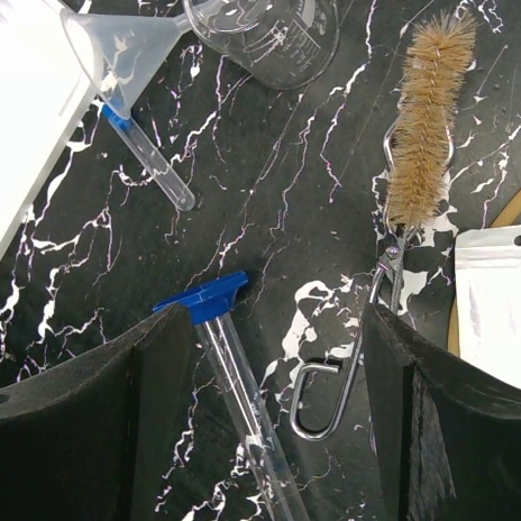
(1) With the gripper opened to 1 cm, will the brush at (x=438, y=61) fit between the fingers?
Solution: no
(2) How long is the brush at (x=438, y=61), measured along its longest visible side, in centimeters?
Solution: 10.9 cm
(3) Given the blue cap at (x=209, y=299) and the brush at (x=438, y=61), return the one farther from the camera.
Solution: the blue cap
